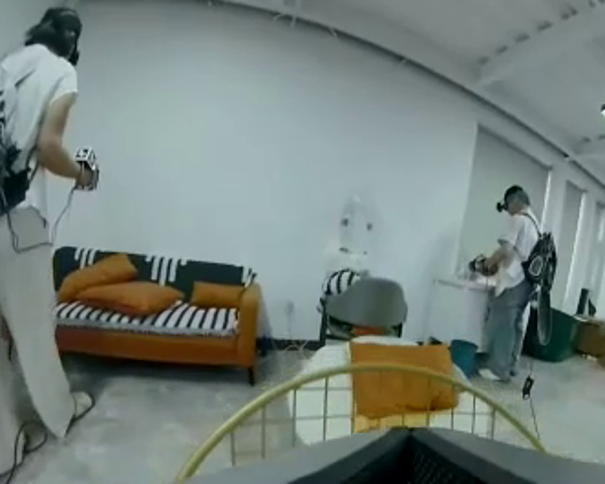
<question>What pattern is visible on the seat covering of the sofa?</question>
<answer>Black and white stripes</answer>
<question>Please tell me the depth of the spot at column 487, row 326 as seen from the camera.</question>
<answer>191 cm</answer>
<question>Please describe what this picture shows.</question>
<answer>The picture shows a bright room with white walls, a sofa with cushions, chairs, and two people wearing headgear and backpacks while handling devices or objects.</answer>
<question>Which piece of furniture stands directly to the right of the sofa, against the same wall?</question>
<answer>A grey chair stands to the right of the sofa.</answer>
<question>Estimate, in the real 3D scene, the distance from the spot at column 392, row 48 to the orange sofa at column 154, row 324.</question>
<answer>266 cm</answer>
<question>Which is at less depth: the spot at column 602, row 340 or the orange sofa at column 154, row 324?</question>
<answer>The orange sofa at column 154, row 324</answer>
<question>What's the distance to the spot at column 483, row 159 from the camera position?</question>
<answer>257 cm</answer>
